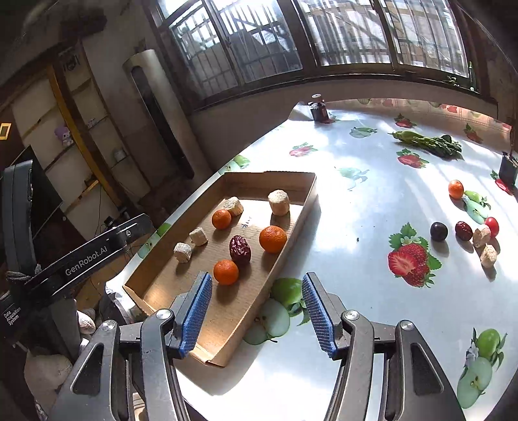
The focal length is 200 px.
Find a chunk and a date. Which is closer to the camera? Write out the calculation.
Chunk: pixel (182, 252), depth: about 28.8 cm
Date: pixel (240, 250), depth: about 24.9 cm
Compare the depths: 24.9 < 28.8
Closer: date
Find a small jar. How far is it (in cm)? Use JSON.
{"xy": [319, 111], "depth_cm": 58.1}
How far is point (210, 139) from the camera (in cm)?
194.4
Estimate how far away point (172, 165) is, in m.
1.90
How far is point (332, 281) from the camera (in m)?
0.21
